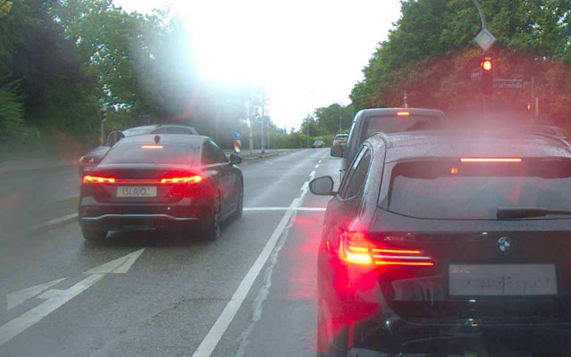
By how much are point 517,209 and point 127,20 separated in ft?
231

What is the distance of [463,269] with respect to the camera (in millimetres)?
4029

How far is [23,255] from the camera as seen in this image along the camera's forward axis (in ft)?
35.3

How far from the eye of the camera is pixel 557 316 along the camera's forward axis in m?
4.02

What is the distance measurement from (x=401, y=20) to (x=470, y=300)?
66442mm

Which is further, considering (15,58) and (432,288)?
(15,58)

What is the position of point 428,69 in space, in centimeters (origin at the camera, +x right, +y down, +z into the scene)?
(1104, -798, 6346)

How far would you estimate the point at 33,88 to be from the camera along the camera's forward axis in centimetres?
4087

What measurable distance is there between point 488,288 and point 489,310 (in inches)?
4.1

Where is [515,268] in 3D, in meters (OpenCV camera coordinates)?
(1.13, 0.42, 4.05)

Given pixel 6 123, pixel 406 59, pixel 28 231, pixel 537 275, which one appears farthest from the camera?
pixel 406 59

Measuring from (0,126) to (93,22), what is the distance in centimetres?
3738

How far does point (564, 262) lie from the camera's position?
407cm

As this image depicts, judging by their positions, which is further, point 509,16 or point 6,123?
point 509,16

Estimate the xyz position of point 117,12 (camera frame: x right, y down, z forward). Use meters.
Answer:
(-14.24, -13.52, 72.48)

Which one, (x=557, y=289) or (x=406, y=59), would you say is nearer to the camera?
(x=557, y=289)

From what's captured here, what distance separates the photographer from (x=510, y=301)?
161 inches

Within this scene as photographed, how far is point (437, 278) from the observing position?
4175 mm

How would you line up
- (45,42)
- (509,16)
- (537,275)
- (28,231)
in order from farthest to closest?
(509,16), (45,42), (28,231), (537,275)

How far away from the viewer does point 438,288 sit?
4129mm

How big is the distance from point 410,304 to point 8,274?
633cm

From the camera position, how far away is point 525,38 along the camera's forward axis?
5623cm

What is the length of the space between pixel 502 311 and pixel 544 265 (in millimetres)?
299
